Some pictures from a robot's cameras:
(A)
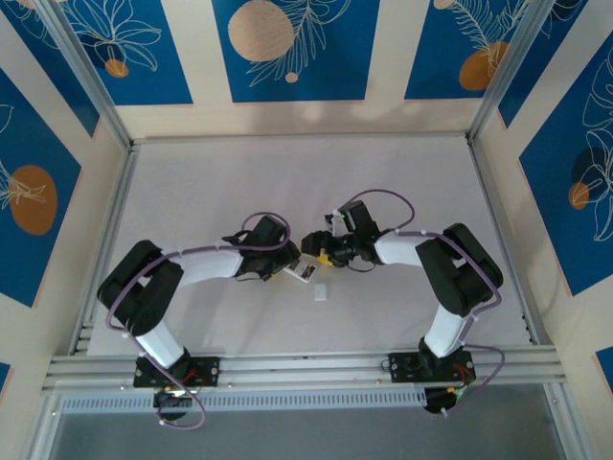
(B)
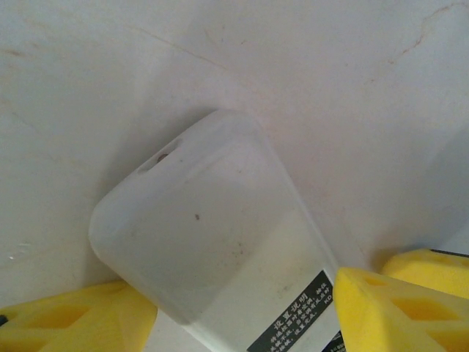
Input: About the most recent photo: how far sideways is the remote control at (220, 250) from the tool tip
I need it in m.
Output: left: 0.006 m
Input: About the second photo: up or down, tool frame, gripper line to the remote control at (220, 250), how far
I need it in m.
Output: up: 0.019 m
